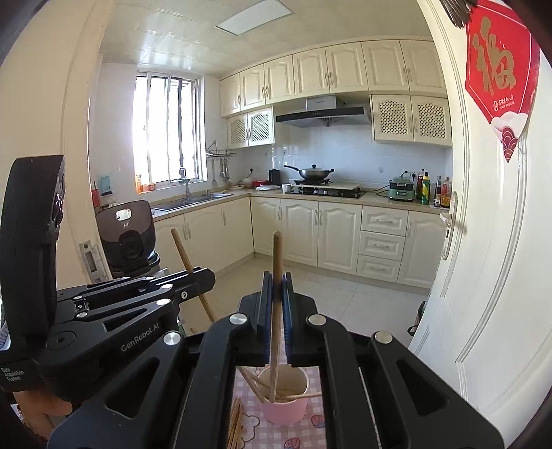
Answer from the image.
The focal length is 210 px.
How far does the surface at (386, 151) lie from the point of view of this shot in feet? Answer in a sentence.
It's 6.1 feet away.
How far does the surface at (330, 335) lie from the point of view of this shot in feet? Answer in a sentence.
It's 0.2 feet away.
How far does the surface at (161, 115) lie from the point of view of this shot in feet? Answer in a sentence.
It's 6.2 feet away.
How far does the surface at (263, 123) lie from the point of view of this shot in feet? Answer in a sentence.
It's 7.4 feet away.
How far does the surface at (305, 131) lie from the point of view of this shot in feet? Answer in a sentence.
It's 7.5 feet away.
